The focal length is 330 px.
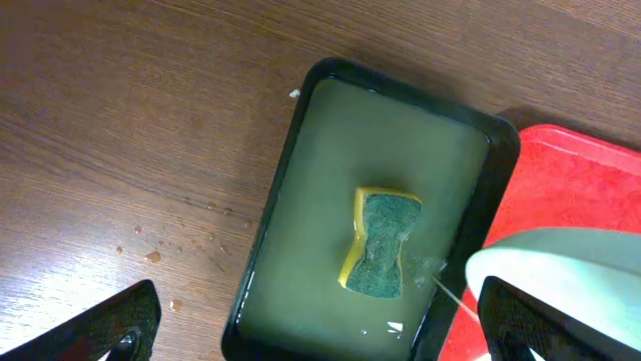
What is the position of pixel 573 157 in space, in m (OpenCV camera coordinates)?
(0.245, -0.023, 0.315)

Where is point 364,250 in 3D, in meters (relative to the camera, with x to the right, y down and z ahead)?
(0.036, 0.061, 0.286)

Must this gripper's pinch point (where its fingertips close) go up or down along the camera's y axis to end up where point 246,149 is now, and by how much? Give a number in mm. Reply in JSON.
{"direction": "up", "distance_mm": 62}

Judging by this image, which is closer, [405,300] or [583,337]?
[583,337]

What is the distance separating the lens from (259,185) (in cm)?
30.1

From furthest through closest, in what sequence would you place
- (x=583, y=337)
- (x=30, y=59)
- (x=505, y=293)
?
(x=30, y=59) > (x=505, y=293) > (x=583, y=337)

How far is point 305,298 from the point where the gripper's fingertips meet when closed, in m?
0.229

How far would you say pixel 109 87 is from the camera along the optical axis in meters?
0.284

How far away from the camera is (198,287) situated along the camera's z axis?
0.306 m

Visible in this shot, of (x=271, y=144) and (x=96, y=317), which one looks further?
(x=271, y=144)

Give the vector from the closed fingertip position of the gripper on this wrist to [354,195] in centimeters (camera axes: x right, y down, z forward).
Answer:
(3.0, -2.1, 20.8)

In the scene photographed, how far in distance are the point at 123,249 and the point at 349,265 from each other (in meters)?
0.208

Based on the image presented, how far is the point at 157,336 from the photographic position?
12.13 inches

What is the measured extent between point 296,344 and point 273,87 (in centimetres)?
24.4

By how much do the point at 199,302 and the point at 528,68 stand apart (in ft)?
1.258

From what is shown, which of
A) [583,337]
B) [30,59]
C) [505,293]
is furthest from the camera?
[30,59]

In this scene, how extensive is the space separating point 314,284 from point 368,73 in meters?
0.196

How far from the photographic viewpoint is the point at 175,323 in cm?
30.8

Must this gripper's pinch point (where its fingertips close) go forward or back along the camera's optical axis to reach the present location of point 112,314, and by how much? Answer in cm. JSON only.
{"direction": "back", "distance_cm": 2.0}

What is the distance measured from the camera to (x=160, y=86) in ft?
0.940

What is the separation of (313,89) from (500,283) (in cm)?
23.6

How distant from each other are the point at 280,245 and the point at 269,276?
0.032 m

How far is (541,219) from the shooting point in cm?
32.0

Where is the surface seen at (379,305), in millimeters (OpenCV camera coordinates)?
(55, 121, 315)

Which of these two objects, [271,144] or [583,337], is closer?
[583,337]

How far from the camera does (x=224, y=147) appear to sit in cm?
29.5

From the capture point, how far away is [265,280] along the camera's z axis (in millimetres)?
306
